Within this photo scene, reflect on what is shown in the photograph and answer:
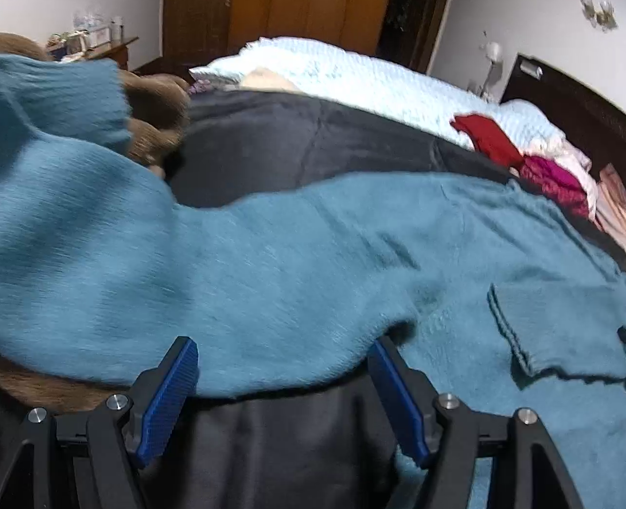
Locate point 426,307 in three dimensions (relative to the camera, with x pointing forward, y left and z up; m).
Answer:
(0.169, -0.069, -0.031)

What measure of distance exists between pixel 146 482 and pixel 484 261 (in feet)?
0.852

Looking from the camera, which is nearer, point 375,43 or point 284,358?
point 284,358

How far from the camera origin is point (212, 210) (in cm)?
19.8

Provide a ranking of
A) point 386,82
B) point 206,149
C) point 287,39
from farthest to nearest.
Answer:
1. point 287,39
2. point 386,82
3. point 206,149

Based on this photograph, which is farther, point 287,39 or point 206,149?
point 287,39

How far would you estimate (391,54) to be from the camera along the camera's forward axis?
3505 millimetres

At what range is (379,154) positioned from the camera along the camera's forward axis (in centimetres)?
31.4

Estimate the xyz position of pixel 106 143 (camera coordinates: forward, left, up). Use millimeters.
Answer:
(126, 110, 62)

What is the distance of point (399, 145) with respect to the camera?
13.42 inches

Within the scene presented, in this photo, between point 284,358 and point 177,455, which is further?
point 284,358

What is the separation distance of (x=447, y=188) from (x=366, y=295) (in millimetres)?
168

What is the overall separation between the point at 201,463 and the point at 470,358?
0.151 metres

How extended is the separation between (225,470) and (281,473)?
0.081ft

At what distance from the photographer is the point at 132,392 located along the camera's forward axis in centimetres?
7.1

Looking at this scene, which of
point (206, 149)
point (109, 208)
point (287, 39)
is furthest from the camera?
point (287, 39)

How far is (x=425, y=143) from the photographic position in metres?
0.366

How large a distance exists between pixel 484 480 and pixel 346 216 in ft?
0.632

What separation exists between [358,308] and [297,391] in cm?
5.7

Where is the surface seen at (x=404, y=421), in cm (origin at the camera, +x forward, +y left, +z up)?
(7.8, -2.9, -5.0)

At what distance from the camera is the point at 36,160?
8.6 centimetres

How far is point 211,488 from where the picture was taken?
3.67 inches

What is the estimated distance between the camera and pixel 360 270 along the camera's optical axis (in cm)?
18.5
